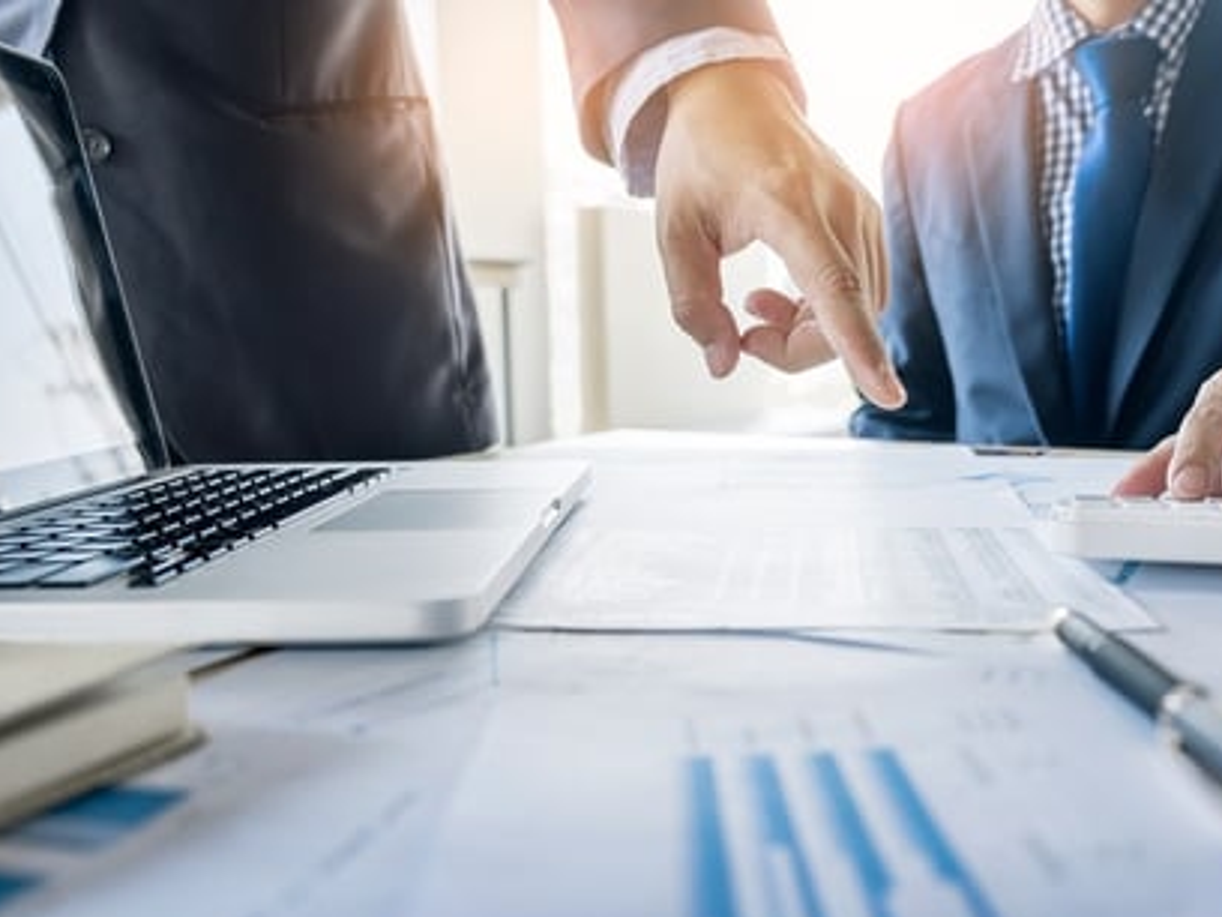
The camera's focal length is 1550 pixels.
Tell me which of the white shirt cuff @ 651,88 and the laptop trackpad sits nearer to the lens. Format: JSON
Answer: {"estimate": "laptop trackpad"}
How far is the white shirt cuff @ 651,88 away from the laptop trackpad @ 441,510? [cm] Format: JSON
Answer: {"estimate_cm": 31.3}
